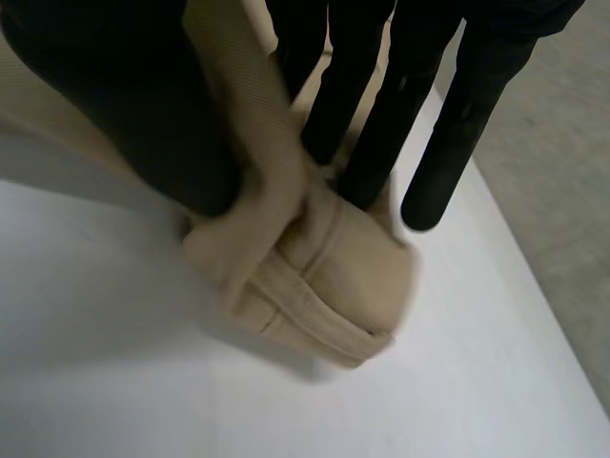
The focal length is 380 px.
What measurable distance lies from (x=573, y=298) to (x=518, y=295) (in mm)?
131

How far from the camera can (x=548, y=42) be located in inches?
23.48

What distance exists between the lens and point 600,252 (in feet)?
1.613

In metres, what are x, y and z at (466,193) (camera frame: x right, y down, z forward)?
(0.229, -0.045, 0.520)

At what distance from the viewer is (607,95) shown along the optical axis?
524 millimetres

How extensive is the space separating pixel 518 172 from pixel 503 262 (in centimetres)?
20.3

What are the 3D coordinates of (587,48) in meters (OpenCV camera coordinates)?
(0.425, -0.264, 0.554)

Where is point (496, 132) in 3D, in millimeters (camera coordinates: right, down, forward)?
(327, -158, 628)

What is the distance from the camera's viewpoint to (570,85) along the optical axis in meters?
0.560

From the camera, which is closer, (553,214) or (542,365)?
(542,365)

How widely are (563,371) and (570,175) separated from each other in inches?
11.10

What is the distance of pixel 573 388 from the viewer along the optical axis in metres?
0.407

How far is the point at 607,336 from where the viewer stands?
0.470 m

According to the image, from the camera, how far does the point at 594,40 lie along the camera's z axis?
549 mm

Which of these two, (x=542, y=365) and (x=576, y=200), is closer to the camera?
(x=542, y=365)

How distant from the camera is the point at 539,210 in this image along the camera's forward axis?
55.6 cm

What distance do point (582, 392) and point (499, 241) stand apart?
0.194 m

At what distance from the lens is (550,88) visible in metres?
0.580

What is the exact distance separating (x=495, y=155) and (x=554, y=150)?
0.281 feet

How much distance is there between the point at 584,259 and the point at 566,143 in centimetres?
17.2

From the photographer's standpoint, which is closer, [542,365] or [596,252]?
[542,365]
